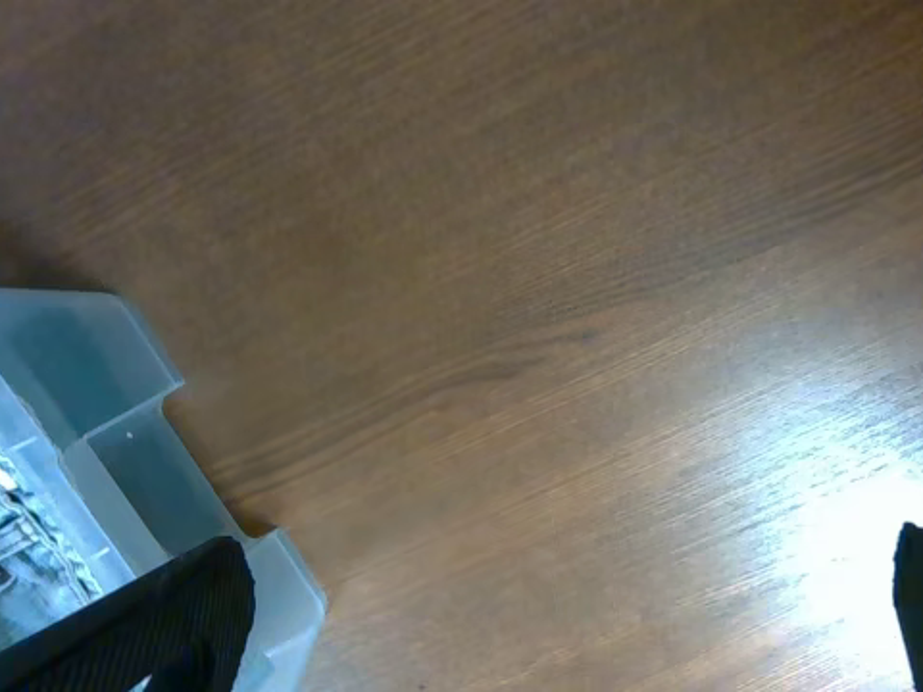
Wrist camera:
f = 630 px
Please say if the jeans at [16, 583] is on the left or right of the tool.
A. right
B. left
B.
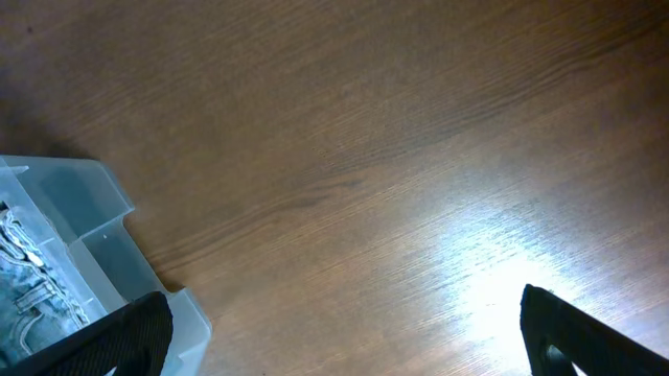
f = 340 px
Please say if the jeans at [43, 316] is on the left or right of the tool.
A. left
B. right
A.
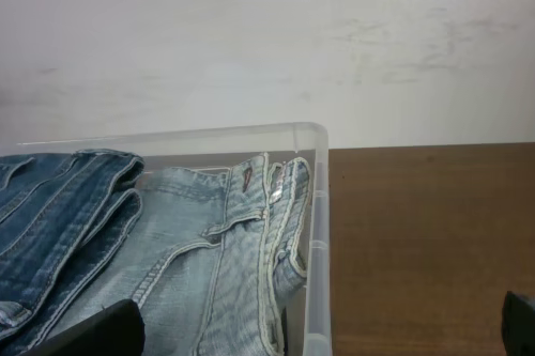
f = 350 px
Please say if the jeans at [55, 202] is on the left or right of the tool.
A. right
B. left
B.
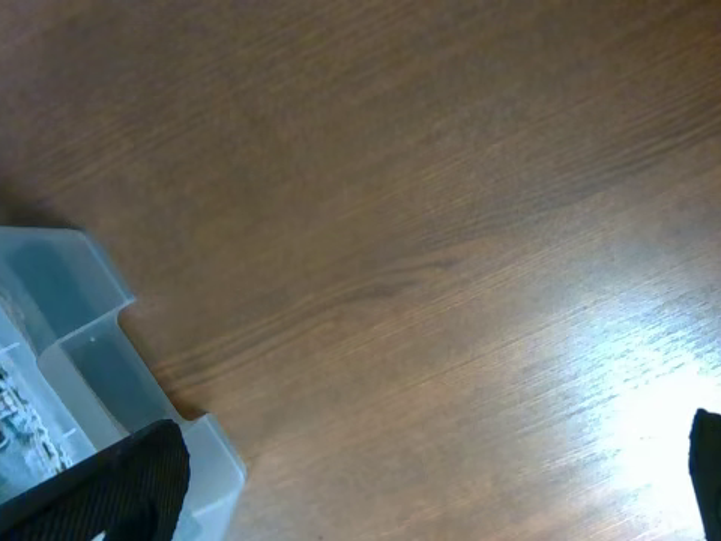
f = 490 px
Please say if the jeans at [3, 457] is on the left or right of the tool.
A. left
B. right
A.
